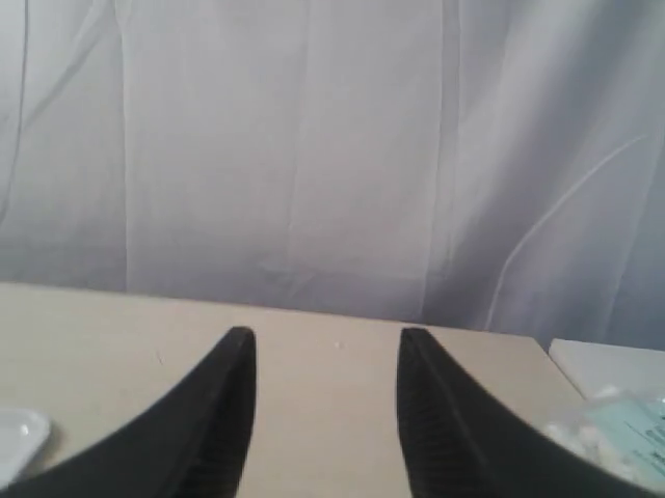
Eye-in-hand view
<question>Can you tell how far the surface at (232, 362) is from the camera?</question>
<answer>Around 9.6 centimeters.</answer>
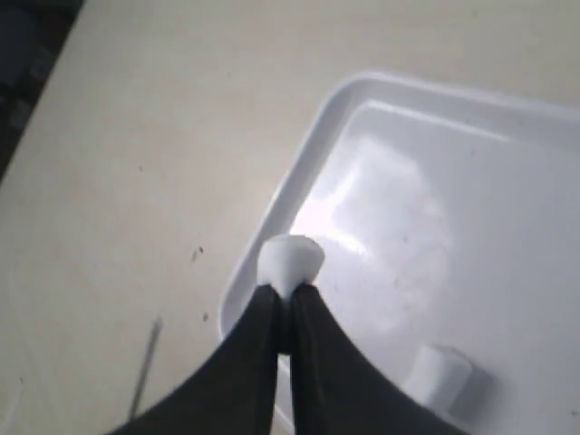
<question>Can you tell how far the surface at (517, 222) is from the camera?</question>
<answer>Around 18.4 centimeters.</answer>
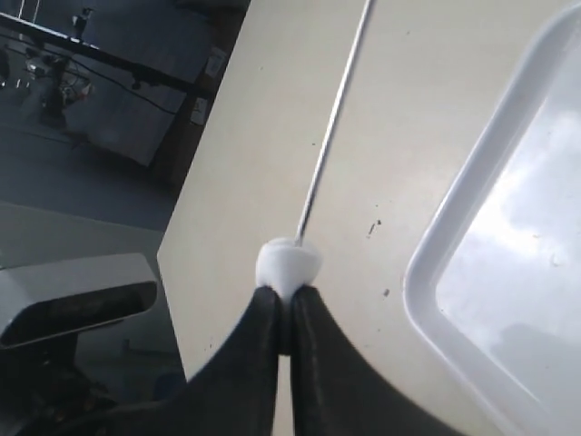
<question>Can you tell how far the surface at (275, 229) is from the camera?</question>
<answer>Around 45.4 centimeters.</answer>
